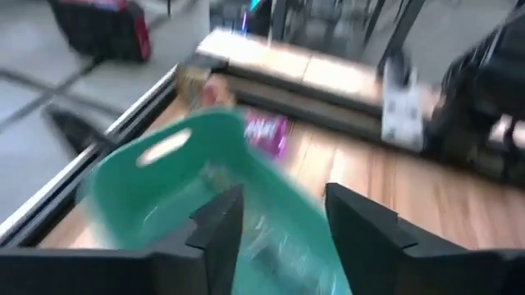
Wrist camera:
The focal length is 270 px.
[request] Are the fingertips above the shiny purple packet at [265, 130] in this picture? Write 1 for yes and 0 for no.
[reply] 0
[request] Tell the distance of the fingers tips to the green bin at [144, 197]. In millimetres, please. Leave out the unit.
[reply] 188
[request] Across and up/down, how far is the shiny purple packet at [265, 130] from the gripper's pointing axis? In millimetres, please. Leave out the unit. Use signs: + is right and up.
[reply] -10, -37
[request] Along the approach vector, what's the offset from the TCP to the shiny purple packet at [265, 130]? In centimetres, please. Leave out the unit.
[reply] 23.0
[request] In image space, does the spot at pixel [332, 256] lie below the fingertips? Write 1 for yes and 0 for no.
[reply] 1
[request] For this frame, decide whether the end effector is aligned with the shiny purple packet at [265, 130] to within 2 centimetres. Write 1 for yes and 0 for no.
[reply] 0
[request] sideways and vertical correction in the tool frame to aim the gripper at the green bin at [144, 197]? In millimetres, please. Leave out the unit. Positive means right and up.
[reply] -123, -72
